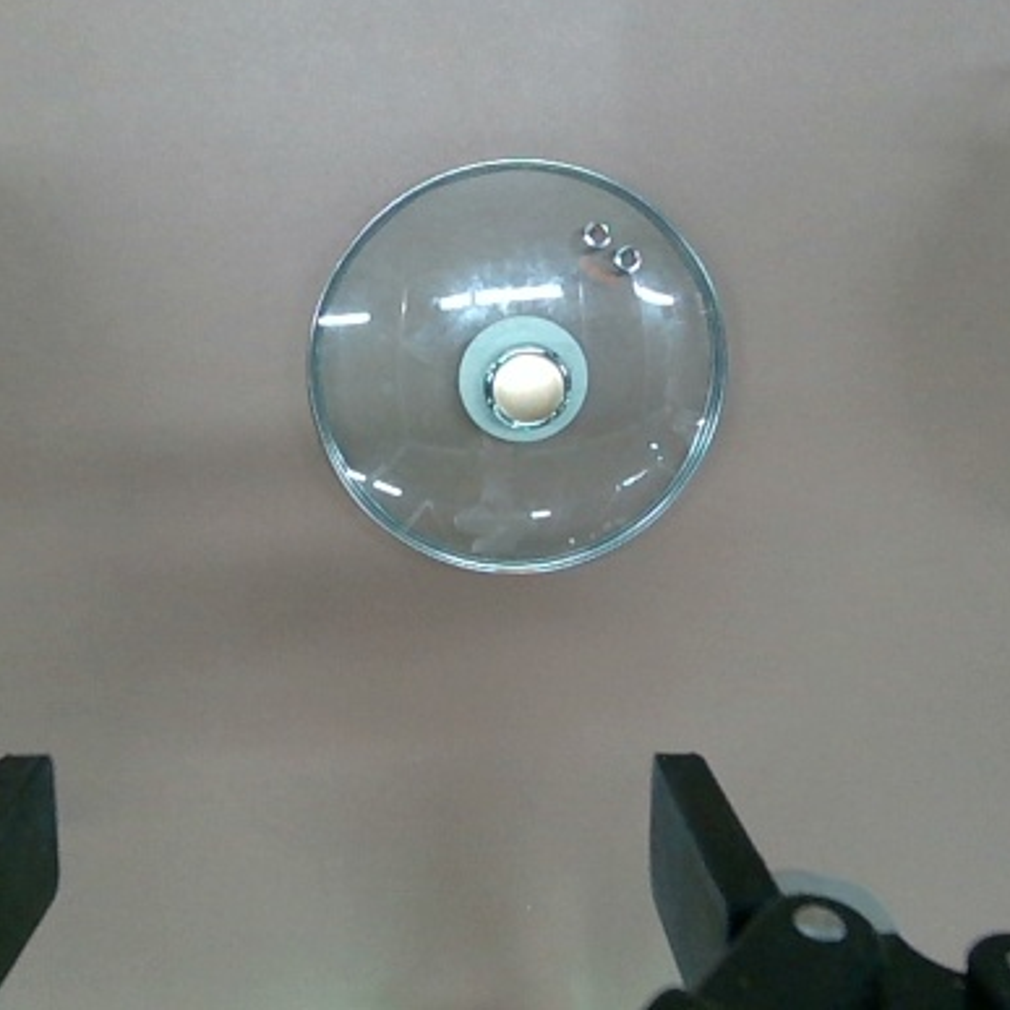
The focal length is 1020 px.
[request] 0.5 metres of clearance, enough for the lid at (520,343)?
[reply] yes
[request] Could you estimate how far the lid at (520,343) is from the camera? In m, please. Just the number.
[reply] 0.549
